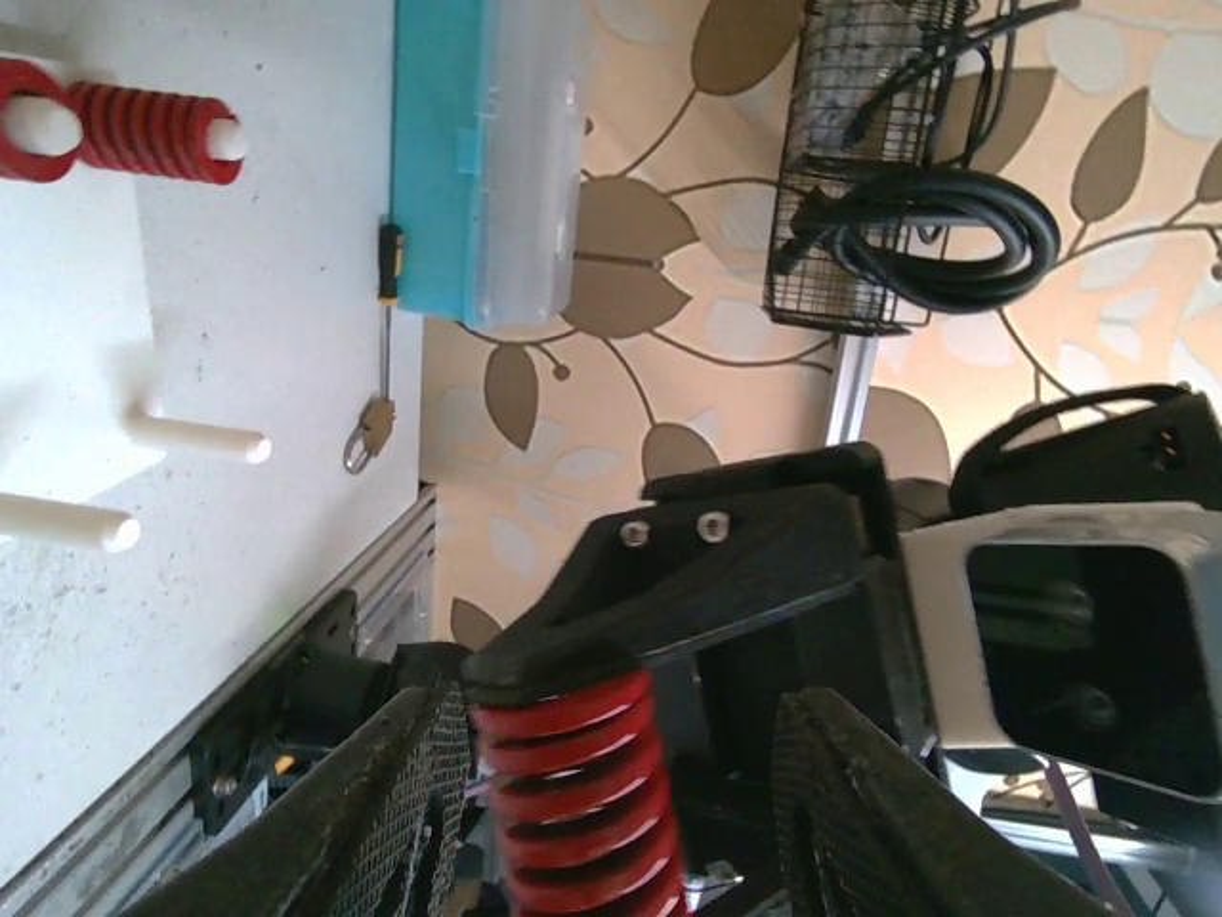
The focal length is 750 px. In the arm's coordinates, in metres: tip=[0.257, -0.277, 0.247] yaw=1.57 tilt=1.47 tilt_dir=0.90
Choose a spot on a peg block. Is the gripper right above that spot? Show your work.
Peg block: at (67, 287)
Where the gripper would land: left of the picture
Error right in the picture ≈ 0.142 m
Error up in the picture ≈ -0.113 m
Picture right, in the arm's axes = (cos(yaw), sin(yaw)) = (cos(1.57), sin(1.57)) = (0.001, 1.000)
Picture up, in the arm's axes = (-sin(yaw), cos(yaw)) = (-1.000, 0.001)
Move = error right · picture right + error up · picture up = 0.142 · (0.001, 1.000) + (-0.113) · (-1.000, 0.001) = (0.113, 0.142) m
Goal = tip + move = (0.257, -0.277) + (0.113, 0.142) = (0.370, -0.135) m
Length of the move = √(0.113² + 0.142²) = 0.181 m
Lined up (within 0.02 m)? 0.181 ≥ 0.02, so no
